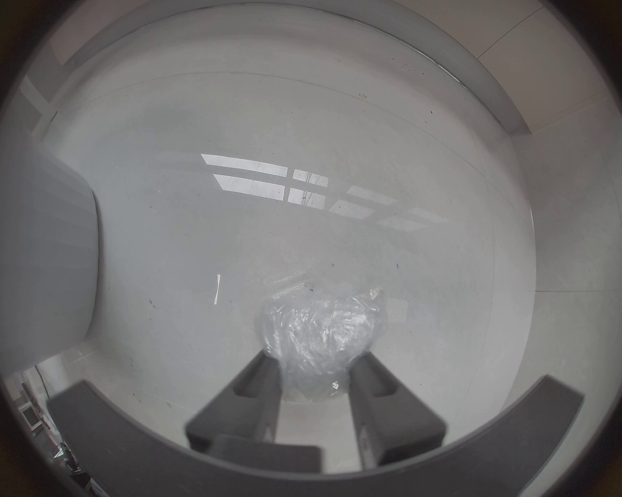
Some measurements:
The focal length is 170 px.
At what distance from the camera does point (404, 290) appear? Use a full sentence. The camera is separated from point (404, 290) by 13.8 centimeters.
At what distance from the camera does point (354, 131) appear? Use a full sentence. The camera is separated from point (354, 131) by 14.4 centimeters.
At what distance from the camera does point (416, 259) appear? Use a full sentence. The camera is separated from point (416, 259) by 14.4 centimeters.
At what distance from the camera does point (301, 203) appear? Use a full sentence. The camera is separated from point (301, 203) by 12.5 centimeters.
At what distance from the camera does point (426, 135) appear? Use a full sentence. The camera is separated from point (426, 135) by 17.1 centimeters.
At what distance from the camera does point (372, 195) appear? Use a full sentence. The camera is separated from point (372, 195) by 14.0 centimeters.
